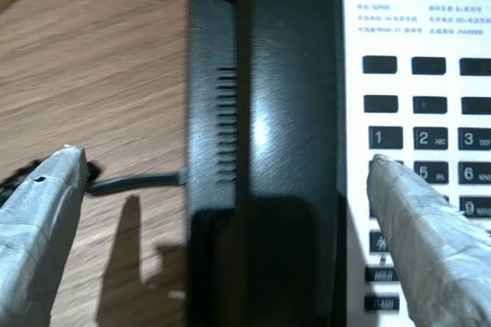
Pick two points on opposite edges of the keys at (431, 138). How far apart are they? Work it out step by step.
Real span ≈ 1.5 cm
Edge pixels: (413, 138), (447, 138)
Apparent span = 447 − 413 = 34 px
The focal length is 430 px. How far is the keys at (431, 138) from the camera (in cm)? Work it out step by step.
Depth = focal length × real span ÷ apparent span = 430 × 1.5 ÷ 34 = 19.0 cm
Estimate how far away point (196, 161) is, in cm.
17.3
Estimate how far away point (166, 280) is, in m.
0.210
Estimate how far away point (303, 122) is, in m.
0.166
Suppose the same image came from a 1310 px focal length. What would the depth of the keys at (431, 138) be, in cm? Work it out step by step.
Depth = focal length × real span ÷ apparent span = 1310 × 1.5 ÷ 34 = 57.8 cm
